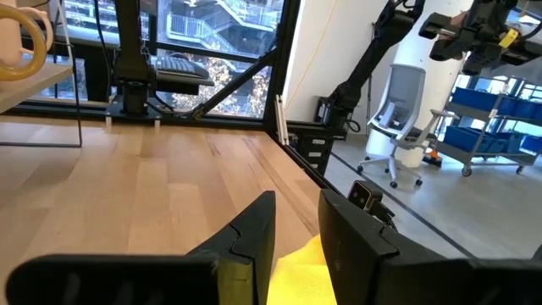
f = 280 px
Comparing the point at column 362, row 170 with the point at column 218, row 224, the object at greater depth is the point at column 362, row 170.
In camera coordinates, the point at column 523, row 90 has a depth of 2.889 metres.
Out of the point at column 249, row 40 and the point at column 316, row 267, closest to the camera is the point at column 316, row 267.
